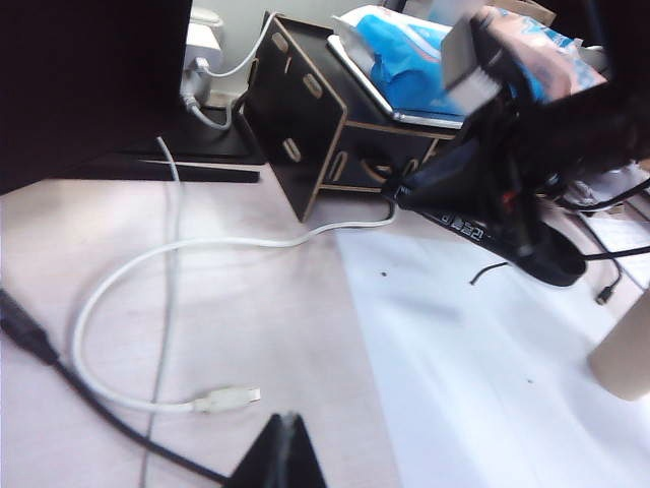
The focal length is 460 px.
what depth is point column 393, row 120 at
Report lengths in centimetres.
40.3
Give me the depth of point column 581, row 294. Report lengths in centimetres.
51.1
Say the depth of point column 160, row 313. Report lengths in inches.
12.2
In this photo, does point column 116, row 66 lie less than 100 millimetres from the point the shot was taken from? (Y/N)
N.
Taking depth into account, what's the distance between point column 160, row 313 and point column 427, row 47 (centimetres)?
31.5
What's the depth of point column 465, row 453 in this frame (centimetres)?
31.0
